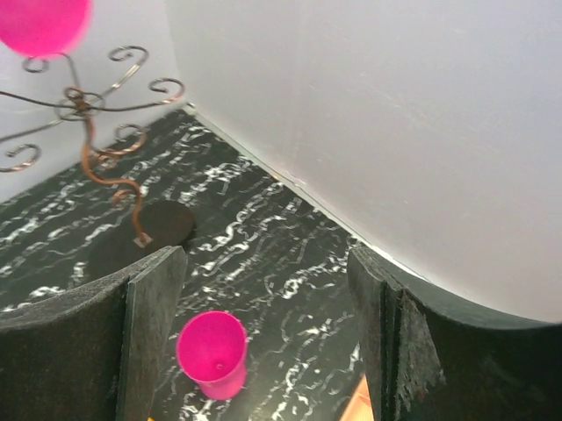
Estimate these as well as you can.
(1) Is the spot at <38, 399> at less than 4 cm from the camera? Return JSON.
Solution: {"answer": false}
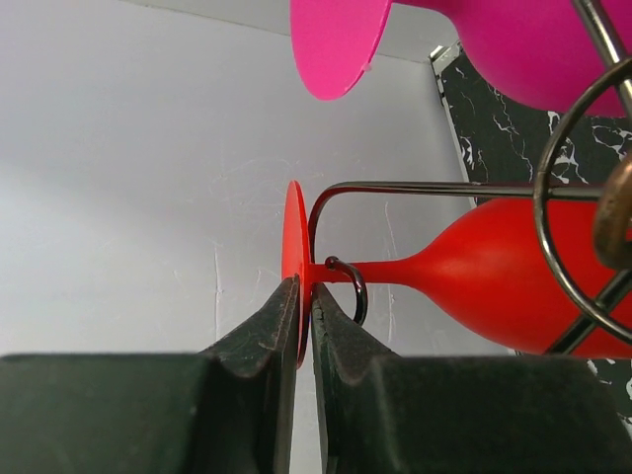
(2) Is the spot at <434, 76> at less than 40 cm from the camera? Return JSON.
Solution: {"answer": false}
